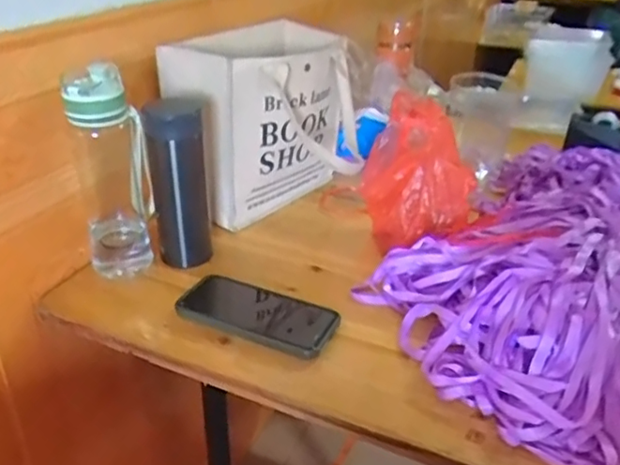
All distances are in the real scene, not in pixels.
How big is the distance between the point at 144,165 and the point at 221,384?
0.268 m

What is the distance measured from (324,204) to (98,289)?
1.128ft

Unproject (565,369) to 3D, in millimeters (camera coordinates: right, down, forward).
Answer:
(215, 116, 495)

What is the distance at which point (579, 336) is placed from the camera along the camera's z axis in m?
0.494

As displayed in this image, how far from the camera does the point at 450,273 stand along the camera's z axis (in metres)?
0.632

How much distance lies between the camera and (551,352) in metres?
0.506

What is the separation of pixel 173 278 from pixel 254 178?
180mm

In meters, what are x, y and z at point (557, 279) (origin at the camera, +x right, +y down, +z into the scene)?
(0.225, 0.043, 0.535)

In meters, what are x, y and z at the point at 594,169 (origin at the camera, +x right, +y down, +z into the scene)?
(0.410, -0.091, 0.849)

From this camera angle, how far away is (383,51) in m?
1.181

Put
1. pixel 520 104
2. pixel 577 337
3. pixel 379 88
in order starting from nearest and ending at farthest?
pixel 577 337 → pixel 379 88 → pixel 520 104

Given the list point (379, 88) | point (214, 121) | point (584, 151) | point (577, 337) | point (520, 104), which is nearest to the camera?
point (577, 337)

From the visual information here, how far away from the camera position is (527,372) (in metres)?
0.518

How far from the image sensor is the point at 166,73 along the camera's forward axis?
2.455 ft

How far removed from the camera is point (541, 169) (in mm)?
881

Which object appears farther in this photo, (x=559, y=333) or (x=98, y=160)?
(x=98, y=160)

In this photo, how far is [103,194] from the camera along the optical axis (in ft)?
2.188

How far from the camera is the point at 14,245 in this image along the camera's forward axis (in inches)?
24.26

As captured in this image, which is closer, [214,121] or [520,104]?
[214,121]

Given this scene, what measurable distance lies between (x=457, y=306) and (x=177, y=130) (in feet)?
1.148

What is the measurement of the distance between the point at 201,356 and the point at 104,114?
0.857ft

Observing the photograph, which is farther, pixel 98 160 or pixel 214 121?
pixel 214 121

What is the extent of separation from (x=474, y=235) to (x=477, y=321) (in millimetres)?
128
